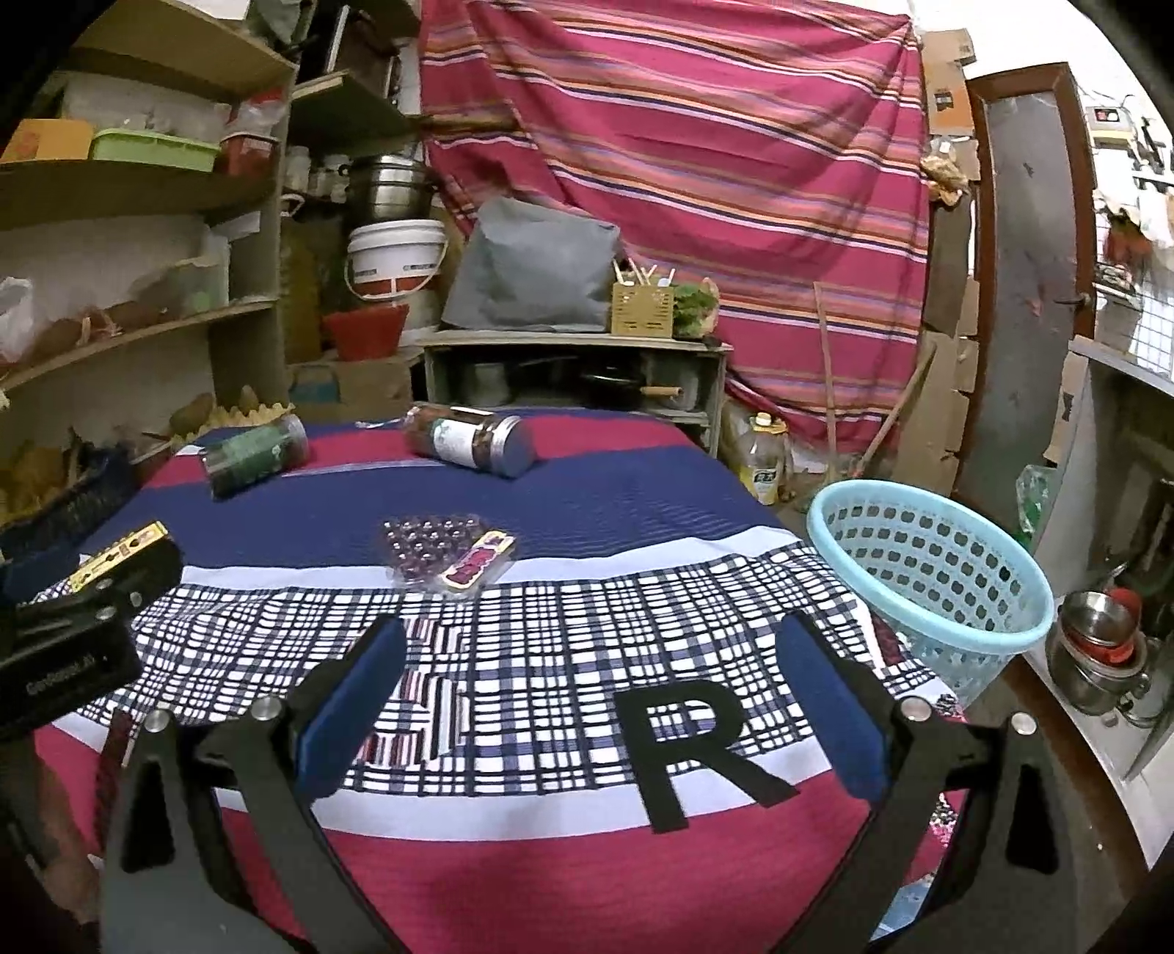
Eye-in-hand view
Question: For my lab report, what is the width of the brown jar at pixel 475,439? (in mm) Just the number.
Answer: 56

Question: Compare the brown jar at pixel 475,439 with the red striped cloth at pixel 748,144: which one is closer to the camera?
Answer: brown jar

